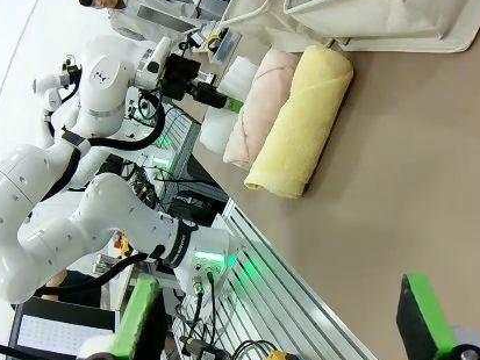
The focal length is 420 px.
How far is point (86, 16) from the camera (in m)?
4.515
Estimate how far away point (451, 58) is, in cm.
43.2
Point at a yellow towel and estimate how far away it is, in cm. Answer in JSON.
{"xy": [284, 166], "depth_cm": 55.9}
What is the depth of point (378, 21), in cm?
43.6
